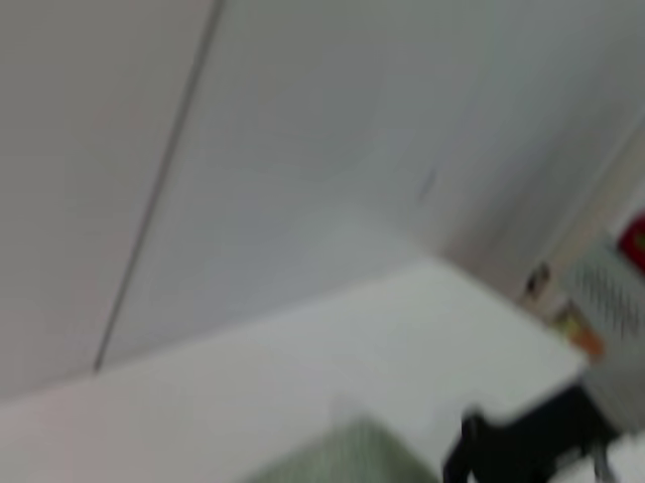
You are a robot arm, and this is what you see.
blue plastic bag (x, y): blue plastic bag not visible
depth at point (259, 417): 478 millimeters
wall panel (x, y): (202, 152)
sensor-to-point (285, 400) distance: 507 millimeters
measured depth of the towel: 467 millimeters
